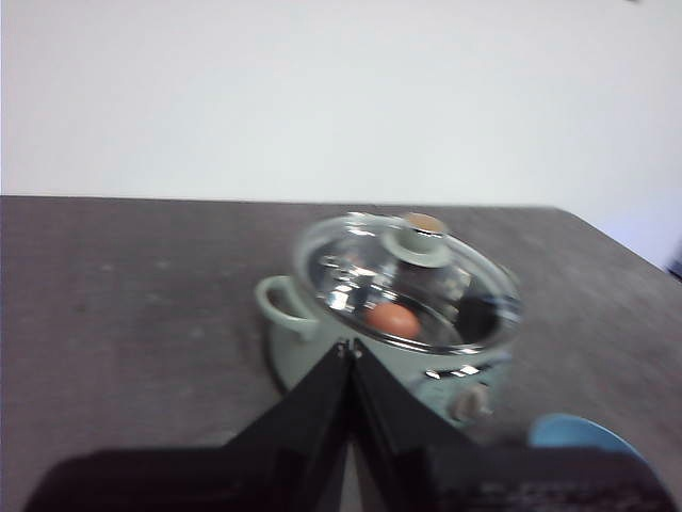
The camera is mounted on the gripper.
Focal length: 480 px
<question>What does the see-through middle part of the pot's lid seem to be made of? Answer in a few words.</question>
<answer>Clear glass</answer>
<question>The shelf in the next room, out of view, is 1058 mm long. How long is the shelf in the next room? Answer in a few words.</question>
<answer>1058 mm</answer>
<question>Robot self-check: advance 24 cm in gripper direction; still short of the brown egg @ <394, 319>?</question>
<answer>Yes</answer>
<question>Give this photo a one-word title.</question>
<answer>Cookware</answer>
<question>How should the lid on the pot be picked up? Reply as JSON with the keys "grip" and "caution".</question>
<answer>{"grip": "hold the knob on top", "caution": "lift it gently and avoid knocking it"}</answer>
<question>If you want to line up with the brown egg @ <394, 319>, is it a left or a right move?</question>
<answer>right</answer>
